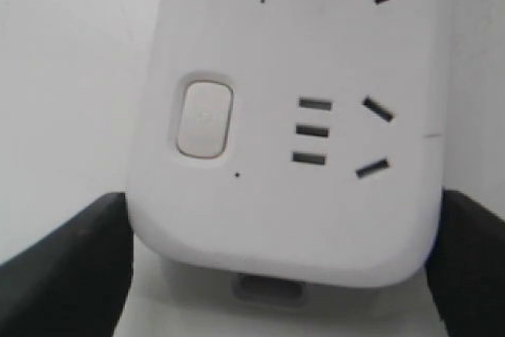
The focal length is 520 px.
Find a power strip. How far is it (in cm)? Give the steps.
Location: (287, 156)
Opposite edges: (150, 68), (446, 87)
Apparent span = sqrt((446 - 150)^2 + (87 - 68)^2) = 297 px
Actual span: about 6.5 cm
Depth = focal length * actual span / apparent span = 520 * 6.5 / 297 = 11.4 cm
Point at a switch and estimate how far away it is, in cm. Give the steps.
Location: (208, 101)
Opposite edges: (199, 156), (210, 82)
Apparent span = sqrt((210 - 199)^2 + (156 - 82)^2) = 75 px
Actual span: about 1.7 cm
Depth = focal length * actual span / apparent span = 520 * 1.7 / 75 = 11.8 cm
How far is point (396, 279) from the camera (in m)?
0.106
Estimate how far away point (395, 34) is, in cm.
11.5
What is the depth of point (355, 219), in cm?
10.6
